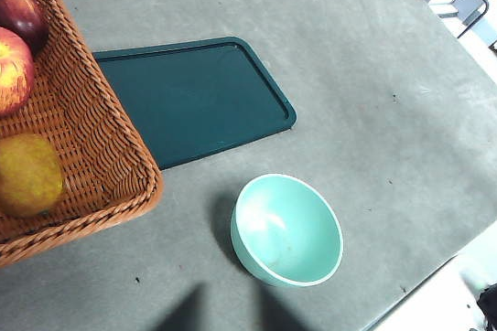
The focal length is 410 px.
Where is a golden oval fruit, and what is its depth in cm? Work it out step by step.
Pixel: (25, 174)
Opposite edges: (15, 136), (35, 215)
Apparent span = sqrt((35 - 15)^2 + (215 - 136)^2) = 81 px
Physical span: about 6.5 cm
Distance = focal length * physical span / apparent span = 410 * 6.5 / 81 = 32.9 cm
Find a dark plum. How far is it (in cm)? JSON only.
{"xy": [14, 13], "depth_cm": 37.8}
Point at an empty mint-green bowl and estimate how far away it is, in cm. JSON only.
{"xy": [287, 230], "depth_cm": 46.7}
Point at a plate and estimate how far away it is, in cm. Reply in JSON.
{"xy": [192, 95], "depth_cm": 51.6}
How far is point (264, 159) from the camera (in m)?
0.52
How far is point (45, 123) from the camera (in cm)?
40.7
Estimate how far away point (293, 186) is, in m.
0.45
